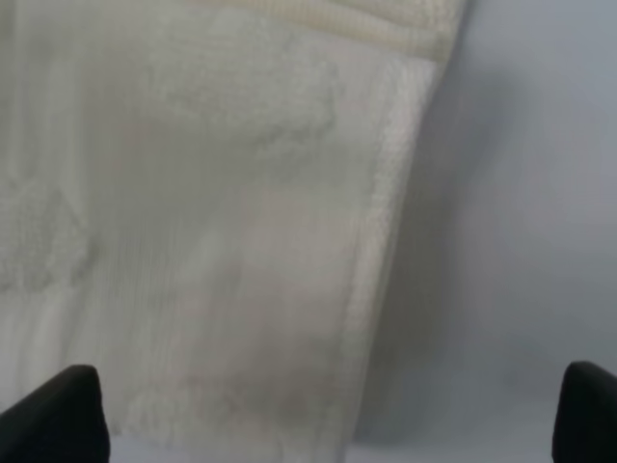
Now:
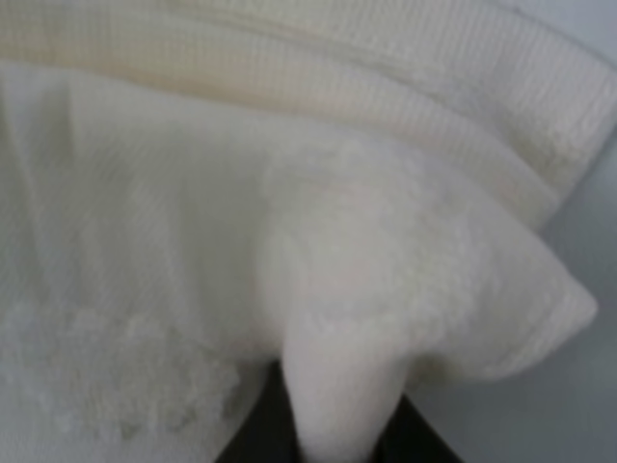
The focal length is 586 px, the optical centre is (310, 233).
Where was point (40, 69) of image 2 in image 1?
out of view
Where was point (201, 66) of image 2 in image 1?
out of view
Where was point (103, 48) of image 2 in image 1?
out of view
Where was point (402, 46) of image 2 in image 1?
out of view
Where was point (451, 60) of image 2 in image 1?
out of view
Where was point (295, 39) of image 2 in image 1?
out of view
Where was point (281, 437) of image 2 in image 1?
on the gripper
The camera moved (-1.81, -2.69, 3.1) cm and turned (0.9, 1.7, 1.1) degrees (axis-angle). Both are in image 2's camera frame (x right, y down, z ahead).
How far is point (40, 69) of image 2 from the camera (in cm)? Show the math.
In image 1: out of view, so can't triangulate
Depth by eye ≈ 11.2 cm
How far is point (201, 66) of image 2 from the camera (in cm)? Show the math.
In image 1: out of view, so can't triangulate
Depth by eye ≈ 11.1 cm
